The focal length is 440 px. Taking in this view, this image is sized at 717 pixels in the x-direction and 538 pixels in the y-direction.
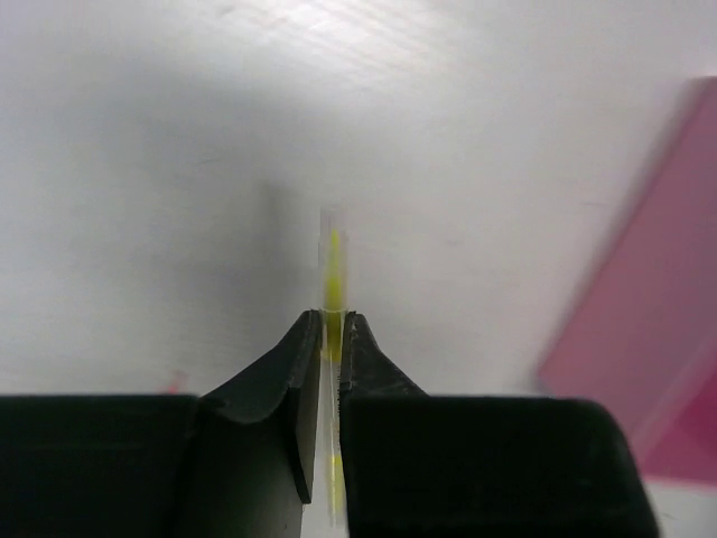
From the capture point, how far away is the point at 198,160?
169 mm

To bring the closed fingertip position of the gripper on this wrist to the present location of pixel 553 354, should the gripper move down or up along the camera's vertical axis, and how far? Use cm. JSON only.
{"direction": "down", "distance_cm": 2.8}

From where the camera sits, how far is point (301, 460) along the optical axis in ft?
0.265

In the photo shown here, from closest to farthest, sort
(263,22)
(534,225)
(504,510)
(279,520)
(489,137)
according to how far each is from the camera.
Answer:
(504,510) < (279,520) < (263,22) < (489,137) < (534,225)

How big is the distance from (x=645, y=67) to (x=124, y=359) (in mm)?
258

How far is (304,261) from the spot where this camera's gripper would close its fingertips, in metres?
0.052

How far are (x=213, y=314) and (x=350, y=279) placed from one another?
0.209 feet

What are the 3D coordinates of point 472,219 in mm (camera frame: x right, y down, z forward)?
(55, -24, 197)

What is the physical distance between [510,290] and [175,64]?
175mm

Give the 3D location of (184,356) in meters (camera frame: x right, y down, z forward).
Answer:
(-0.078, 0.039, 0.205)

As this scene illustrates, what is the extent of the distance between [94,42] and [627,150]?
0.216 m

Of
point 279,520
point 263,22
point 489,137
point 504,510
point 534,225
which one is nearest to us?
point 504,510

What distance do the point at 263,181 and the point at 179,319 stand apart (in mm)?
74

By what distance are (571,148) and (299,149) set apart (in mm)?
117

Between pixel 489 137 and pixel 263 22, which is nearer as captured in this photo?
pixel 263 22

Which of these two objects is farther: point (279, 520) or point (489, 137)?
point (489, 137)

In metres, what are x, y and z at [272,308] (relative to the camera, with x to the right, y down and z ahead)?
(-0.035, 0.016, 0.202)

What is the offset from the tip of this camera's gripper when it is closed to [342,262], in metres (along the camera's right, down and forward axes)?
(0.002, -0.021, 0.047)

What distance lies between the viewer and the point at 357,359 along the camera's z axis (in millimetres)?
100

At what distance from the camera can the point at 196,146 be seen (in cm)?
16.7

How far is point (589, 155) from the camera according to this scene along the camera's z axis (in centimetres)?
19.2

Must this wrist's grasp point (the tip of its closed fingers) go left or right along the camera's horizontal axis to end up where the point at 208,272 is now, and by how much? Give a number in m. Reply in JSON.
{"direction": "left", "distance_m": 0.055}

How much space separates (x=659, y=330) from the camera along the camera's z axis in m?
0.191

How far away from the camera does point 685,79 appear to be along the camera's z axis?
0.183 meters

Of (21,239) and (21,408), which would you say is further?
(21,239)

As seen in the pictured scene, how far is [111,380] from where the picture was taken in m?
0.205

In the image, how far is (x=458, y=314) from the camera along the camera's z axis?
21.8 cm
